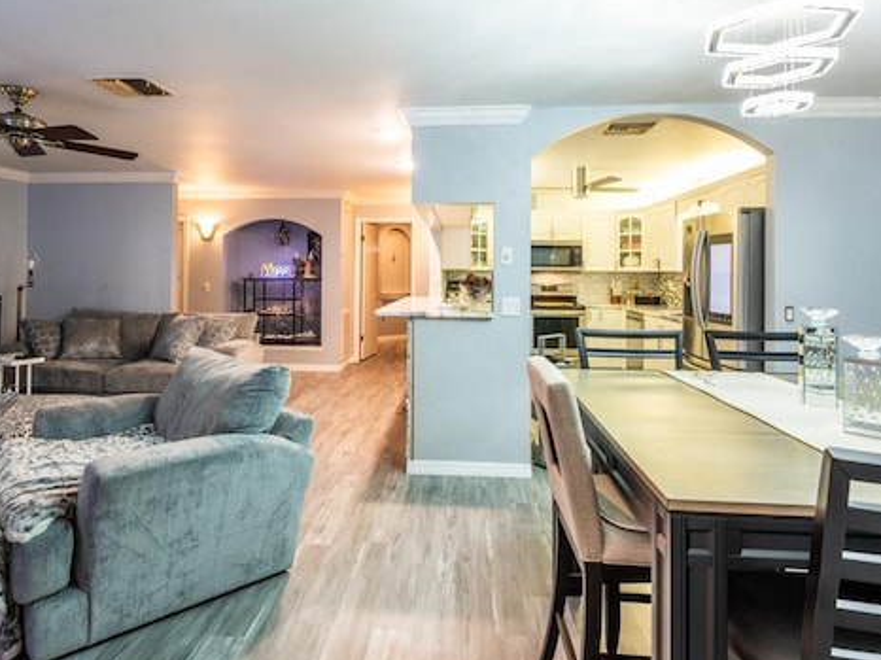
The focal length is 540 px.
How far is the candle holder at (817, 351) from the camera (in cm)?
195.6
